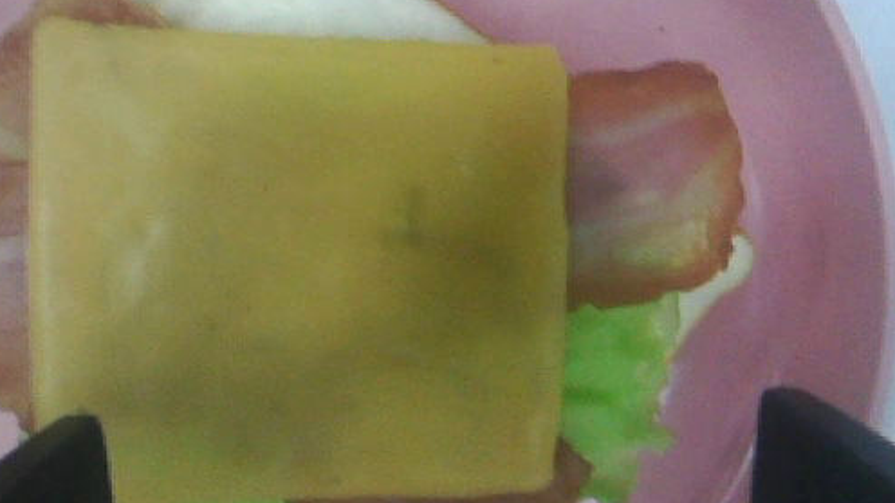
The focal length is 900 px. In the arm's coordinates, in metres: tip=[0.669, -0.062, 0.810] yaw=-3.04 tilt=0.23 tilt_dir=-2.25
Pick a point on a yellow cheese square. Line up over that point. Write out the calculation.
Yellow cheese square: at (296, 255)
Spot straight below the gripper: (389, 383)
Gap right in the image ≈ -0.015 m
Gap up in the image ≈ 0.022 m
Image right, in the arm's axes = (cos(yaw), sin(yaw)) = (cos(-3.04), sin(-3.04)) = (-0.995, -0.101)
Image up, in the arm's axes = (-sin(yaw), cos(yaw)) = (0.101, -0.995)
Move = gap right * image right + gap up * image up = -0.015 * (-0.995, -0.101) + 0.022 * (0.101, -0.995) = (0.017, -0.020) m
Target = tip + move = (0.669, -0.062) + (0.017, -0.020) = (0.686, -0.082) m
Distance to move = sqrt(0.017^2 + (-0.020)^2) = 0.026 m
Lined up already (within 0.02 m)? 0.026 >= 0.02, so no
